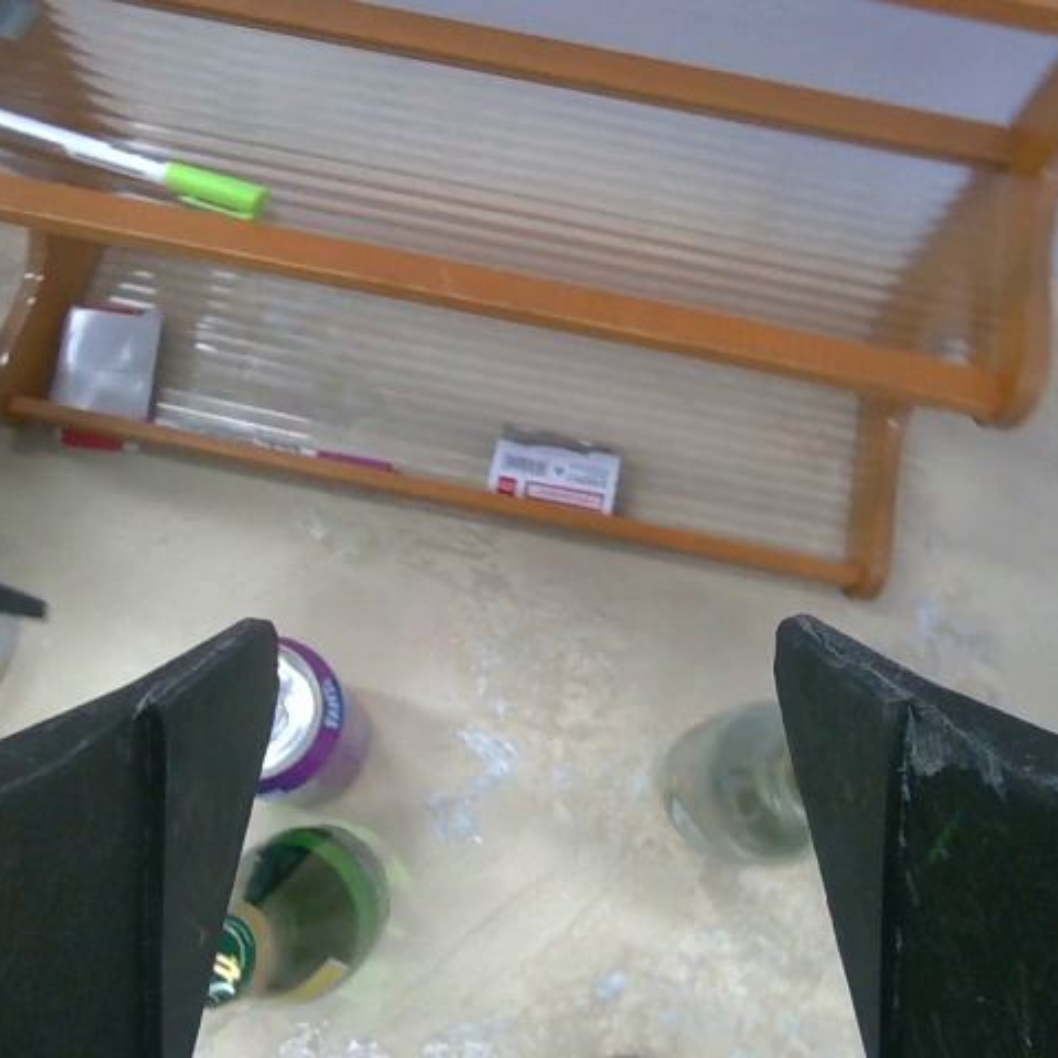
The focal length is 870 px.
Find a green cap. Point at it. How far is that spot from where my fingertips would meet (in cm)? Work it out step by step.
Where the fingertips would meet: at (526, 632), depth ≈ 15.0 cm
Green cap: at (206, 188), depth ≈ 35.3 cm
Forward = object depth - fingertip depth = 35.3 - 15.0 = 20.3 cm
Right of the fingertips ≈ -13.3 cm
Down from the fingertips ≈ -16.0 cm
Straight-line distance = √(forward² + right² + down²) = √(20.3² + (-13.3)² + (-16.0)²) = 29.1 cm
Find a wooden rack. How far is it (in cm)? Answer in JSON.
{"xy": [955, 340], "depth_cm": 39.8}
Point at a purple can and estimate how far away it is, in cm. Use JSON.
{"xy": [314, 754], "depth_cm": 34.2}
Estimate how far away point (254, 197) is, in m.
0.353
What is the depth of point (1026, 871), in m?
0.074
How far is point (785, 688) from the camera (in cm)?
14.3
